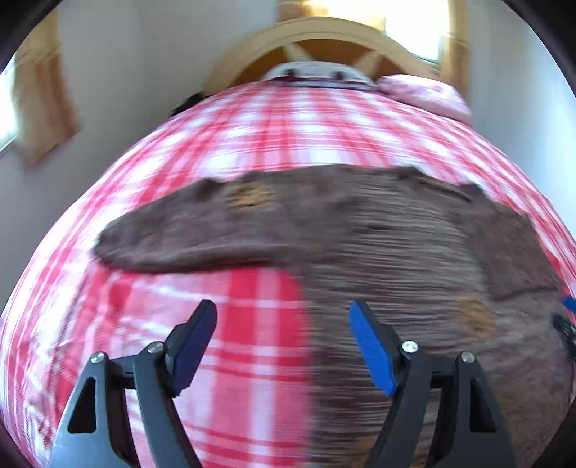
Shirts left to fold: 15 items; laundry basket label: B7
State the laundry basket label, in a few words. B7
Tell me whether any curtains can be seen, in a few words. Yes, curtains are visible.
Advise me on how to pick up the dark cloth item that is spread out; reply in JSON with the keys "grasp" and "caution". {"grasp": "pinch a raised fold or a free edge and lift slowly", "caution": "avoid pinching the patterned cover underneath"}
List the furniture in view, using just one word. Bed
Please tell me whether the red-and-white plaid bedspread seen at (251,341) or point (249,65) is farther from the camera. point (249,65)
